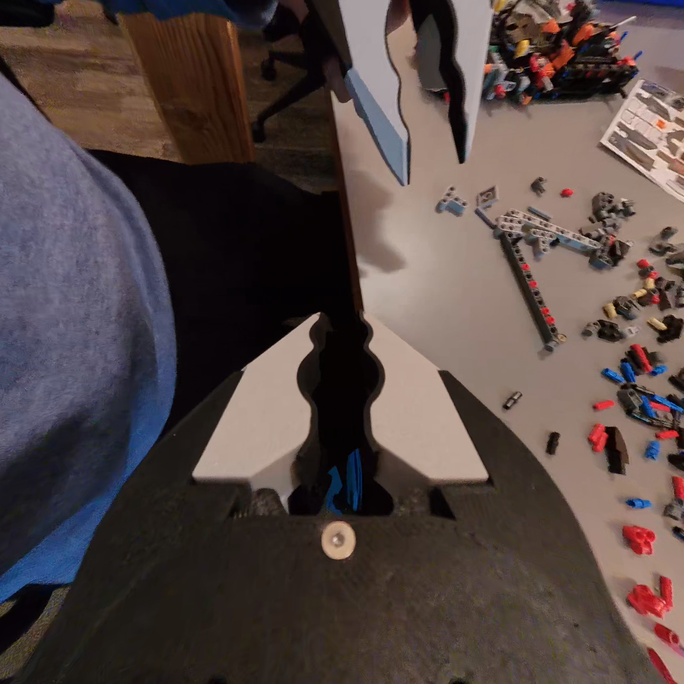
- the partly built model at pixel <555, 55>/the wooden post at pixel <185, 81> farther from lens: wooden post
- Distance (pixel <529, 279>, the wooden post at pixel <185, 81>) (metres): 0.73
- pixel <65, 491> z-depth (metres): 0.16
- depth of pixel <434, 133> (metres): 0.28
- viewer distance to pixel <529, 279> (metres): 0.24
